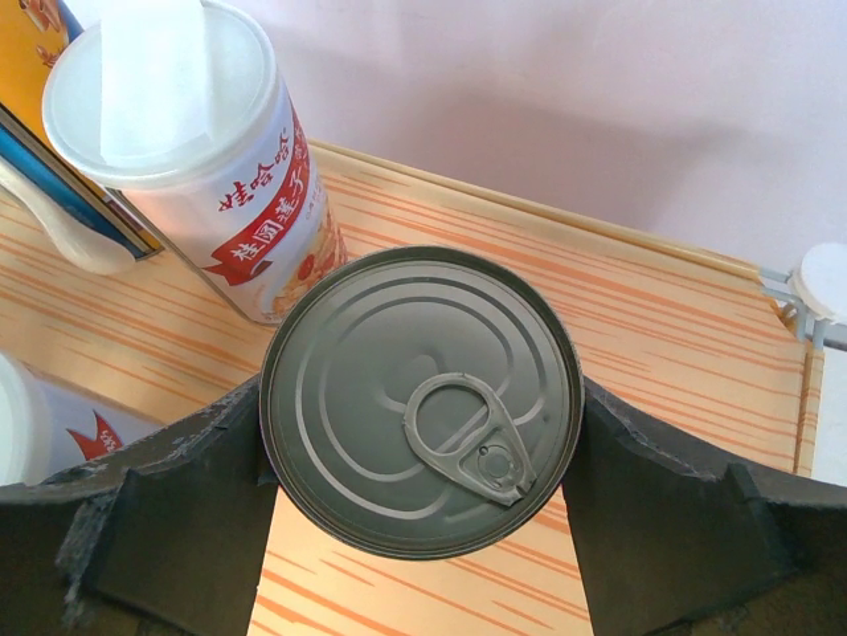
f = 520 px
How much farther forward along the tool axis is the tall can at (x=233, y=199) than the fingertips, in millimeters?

The approach depth from the fingertips to the tall can at (x=233, y=199) is about 45 mm.

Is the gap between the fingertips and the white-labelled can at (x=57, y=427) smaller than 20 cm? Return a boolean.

True

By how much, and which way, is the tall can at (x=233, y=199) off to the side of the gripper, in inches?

Centering the tool tip on the tall can at (x=233, y=199) calls for a sideways translation of 2.2 in left.

